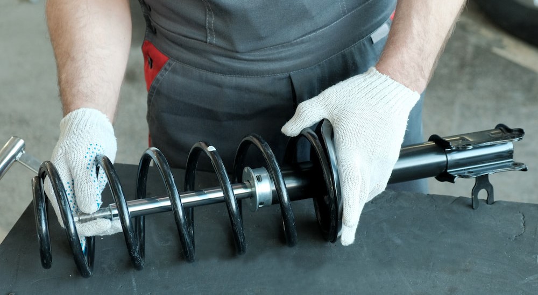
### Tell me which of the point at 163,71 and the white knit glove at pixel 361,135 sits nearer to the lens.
The white knit glove at pixel 361,135 sits closer.

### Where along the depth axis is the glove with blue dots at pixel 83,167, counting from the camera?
The depth is 932 millimetres.

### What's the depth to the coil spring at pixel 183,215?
Somewhere near 871 millimetres.

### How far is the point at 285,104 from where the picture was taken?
It's about 1174 millimetres away.

